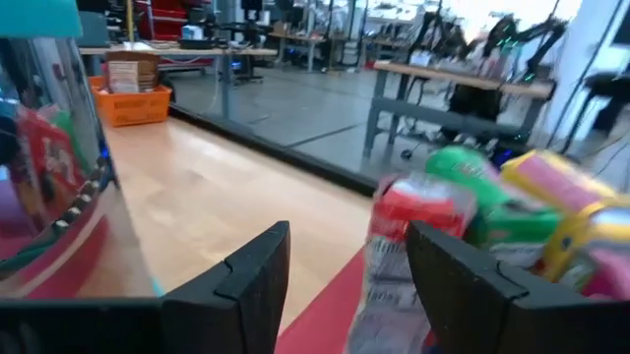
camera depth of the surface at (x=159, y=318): 4 cm.
